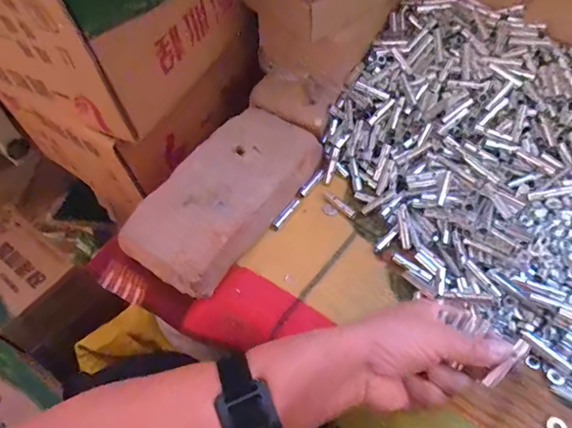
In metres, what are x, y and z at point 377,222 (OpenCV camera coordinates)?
(0.104, 0.009, 0.511)

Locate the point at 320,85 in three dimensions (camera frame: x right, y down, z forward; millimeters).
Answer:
(44, -164, 565)

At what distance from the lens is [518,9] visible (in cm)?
54.2

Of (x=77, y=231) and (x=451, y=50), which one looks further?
(x=77, y=231)

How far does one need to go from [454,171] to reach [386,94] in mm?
131

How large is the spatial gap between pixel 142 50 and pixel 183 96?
94 millimetres

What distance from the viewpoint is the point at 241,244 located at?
46.7 centimetres

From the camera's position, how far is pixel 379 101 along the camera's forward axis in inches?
21.55

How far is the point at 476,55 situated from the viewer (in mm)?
538

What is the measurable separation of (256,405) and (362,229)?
0.26 meters

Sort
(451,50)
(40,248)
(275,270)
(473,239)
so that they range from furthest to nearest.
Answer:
(40,248)
(451,50)
(275,270)
(473,239)

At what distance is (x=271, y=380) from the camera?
0.983ft

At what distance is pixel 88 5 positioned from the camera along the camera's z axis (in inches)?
14.87

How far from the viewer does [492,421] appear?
37.8 centimetres

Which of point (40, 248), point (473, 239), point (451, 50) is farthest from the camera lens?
point (40, 248)

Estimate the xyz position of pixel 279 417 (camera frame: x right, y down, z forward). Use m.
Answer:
(-0.004, 0.135, 0.294)

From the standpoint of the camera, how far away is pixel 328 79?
563 mm

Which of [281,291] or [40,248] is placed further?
[40,248]

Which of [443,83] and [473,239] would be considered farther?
[443,83]

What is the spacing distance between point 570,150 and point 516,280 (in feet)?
0.59

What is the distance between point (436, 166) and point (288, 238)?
0.614 feet

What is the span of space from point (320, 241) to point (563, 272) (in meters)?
0.25

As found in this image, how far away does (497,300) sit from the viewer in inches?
16.95
